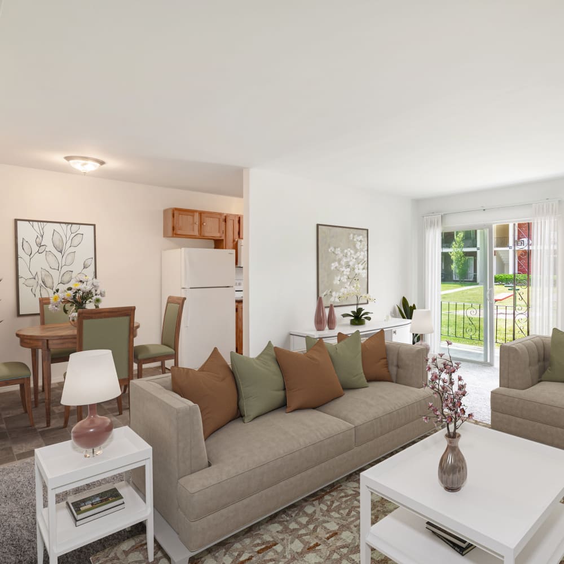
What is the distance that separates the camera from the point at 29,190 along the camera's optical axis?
4.73m

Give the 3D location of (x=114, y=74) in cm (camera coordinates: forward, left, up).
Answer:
(241, 100, 124)

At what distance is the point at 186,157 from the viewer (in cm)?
420

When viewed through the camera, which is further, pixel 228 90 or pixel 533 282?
pixel 533 282

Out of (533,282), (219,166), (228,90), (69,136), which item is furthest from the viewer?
(533,282)

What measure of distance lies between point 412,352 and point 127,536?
91.5 inches

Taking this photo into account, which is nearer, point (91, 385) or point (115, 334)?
point (91, 385)

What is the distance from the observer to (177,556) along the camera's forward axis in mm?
1809

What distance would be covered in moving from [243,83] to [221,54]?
345mm

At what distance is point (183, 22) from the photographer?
1901 mm

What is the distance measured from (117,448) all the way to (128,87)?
2.15m

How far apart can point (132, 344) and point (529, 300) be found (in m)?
5.15

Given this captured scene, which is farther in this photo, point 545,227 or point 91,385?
point 545,227

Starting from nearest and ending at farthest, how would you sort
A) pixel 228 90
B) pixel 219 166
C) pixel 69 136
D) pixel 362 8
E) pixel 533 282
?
pixel 362 8
pixel 228 90
pixel 69 136
pixel 219 166
pixel 533 282

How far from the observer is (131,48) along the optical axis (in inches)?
83.9

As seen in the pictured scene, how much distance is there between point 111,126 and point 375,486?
3.19 meters

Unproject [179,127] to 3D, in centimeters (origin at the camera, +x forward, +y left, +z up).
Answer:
(330, 84, 126)

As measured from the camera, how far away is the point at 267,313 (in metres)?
4.88

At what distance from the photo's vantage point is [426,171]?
4.80 metres

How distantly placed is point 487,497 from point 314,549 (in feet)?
2.76

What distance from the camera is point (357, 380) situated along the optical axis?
312 cm

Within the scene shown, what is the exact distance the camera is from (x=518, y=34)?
2020mm

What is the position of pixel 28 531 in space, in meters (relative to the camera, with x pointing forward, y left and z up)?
(2.12, 1.33, -1.31)
